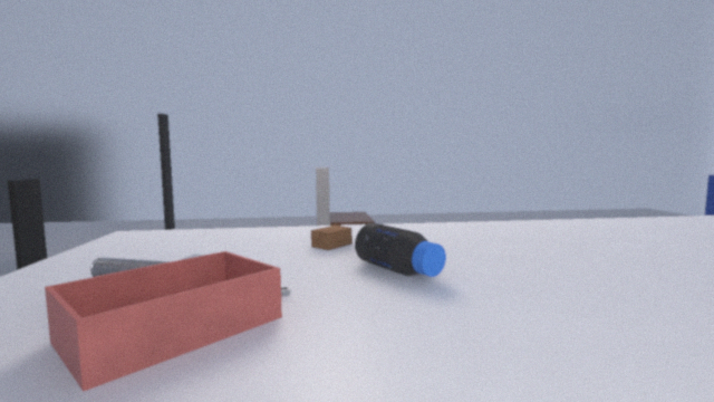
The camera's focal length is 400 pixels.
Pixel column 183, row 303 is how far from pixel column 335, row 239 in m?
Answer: 0.268
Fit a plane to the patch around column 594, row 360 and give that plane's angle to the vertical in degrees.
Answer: 90
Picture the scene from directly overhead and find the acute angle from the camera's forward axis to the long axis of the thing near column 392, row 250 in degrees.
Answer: 36
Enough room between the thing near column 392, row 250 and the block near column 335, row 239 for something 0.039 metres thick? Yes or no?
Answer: yes
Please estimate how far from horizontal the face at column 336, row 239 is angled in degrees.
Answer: 90
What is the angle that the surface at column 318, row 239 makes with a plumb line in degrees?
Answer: 0
